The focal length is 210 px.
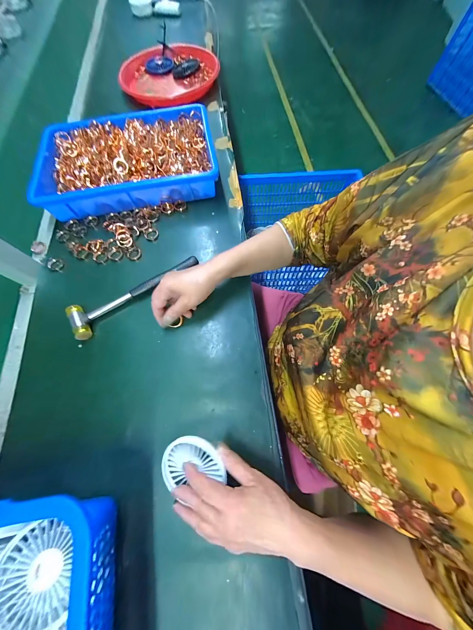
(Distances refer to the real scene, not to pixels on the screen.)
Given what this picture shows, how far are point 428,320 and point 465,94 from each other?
2767 mm

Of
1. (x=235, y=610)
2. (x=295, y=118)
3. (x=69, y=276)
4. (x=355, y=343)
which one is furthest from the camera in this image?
(x=295, y=118)

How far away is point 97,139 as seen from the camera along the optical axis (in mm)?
438

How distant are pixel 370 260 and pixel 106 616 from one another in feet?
1.516

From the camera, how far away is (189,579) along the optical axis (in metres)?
0.254

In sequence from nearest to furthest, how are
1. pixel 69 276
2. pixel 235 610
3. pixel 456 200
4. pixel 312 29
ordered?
pixel 456 200
pixel 235 610
pixel 69 276
pixel 312 29

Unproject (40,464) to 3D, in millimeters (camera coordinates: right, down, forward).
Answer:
(-283, 215, 297)

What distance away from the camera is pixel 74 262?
0.411 meters

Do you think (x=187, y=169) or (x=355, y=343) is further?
(x=187, y=169)

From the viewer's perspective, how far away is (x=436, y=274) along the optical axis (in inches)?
6.03

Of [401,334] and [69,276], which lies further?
[69,276]

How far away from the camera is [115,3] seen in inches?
24.52

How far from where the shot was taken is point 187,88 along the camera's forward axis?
581 mm

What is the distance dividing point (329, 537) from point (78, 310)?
1.529ft

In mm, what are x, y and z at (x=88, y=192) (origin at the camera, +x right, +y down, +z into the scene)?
(-280, -232, 389)

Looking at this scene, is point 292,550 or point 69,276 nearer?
point 292,550

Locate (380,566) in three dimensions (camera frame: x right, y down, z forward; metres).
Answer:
(0.155, 0.272, 0.222)

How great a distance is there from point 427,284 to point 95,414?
1.451 feet

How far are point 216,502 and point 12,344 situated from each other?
16.75 inches

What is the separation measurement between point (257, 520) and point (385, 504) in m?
0.126

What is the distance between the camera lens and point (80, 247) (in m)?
0.409

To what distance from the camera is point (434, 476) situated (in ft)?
0.504

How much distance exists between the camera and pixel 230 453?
10.20 inches
